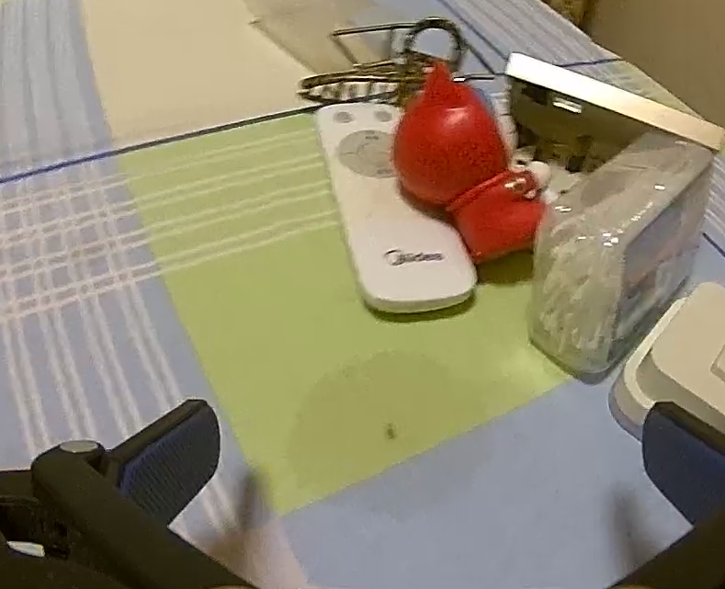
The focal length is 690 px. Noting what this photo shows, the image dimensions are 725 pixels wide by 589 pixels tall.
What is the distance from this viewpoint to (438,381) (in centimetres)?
22.2

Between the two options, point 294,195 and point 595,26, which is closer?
point 294,195

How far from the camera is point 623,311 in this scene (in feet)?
0.675

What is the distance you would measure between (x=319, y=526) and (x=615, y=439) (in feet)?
0.328

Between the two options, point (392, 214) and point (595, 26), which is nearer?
point (392, 214)

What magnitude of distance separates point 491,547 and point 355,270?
0.340 feet

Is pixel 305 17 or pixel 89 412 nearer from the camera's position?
pixel 89 412

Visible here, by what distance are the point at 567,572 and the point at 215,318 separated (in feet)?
0.452

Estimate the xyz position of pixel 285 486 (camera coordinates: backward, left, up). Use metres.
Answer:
(-0.191, 0.023, -0.055)

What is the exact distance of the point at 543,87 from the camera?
0.244 metres

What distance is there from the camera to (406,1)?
0.406 meters

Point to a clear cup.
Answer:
(302, 3)

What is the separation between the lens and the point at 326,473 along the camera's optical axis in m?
0.195

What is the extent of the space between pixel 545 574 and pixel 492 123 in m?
0.147

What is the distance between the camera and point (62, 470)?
91 mm

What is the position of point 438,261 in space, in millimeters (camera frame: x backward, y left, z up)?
(-238, -26, 12)

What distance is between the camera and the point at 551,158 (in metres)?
0.261

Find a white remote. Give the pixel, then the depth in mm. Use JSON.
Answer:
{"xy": [384, 209], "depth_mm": 253}

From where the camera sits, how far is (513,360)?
9.07 inches
